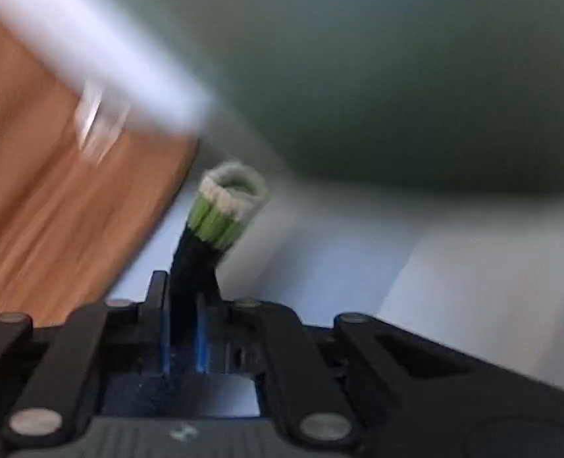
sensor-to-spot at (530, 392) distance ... 6.6cm
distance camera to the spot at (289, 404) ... 6.5cm
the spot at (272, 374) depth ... 7.5cm
